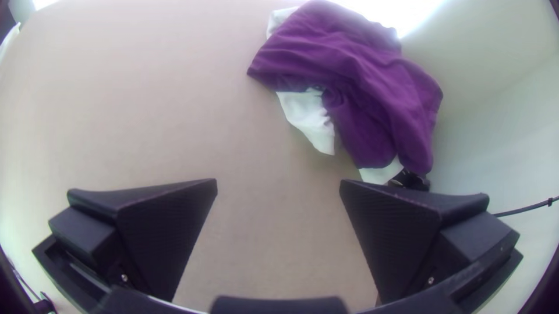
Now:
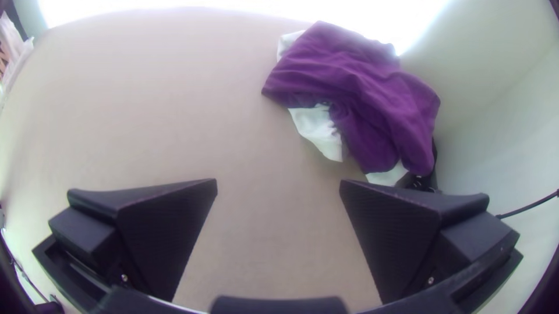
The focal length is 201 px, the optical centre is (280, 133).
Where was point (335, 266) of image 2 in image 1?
[322, 265]
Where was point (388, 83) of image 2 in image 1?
[389, 71]
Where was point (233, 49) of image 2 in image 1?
[219, 25]
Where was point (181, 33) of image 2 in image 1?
[164, 9]
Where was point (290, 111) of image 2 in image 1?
[278, 94]
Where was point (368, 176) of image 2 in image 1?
[361, 171]
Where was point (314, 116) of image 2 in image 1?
[305, 102]
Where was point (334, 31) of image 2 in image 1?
[331, 9]
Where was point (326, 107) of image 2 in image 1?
[319, 93]
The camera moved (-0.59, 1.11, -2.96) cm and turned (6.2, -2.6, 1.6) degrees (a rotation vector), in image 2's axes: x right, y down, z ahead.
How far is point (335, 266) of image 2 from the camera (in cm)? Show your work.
In image 1: (322, 265)
Lens distortion: too large to triangulate
Depth by eye ≈ 22.3 cm
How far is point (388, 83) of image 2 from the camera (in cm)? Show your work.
In image 1: (389, 71)
Lens distortion: too large to triangulate
Depth by eye ≈ 27.0 cm
